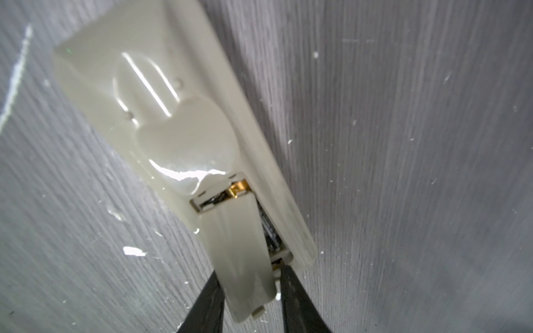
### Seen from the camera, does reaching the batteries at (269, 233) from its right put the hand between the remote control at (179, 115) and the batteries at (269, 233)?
No

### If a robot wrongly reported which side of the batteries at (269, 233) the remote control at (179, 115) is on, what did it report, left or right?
Right

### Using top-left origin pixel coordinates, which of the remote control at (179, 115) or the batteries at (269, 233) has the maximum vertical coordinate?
The batteries

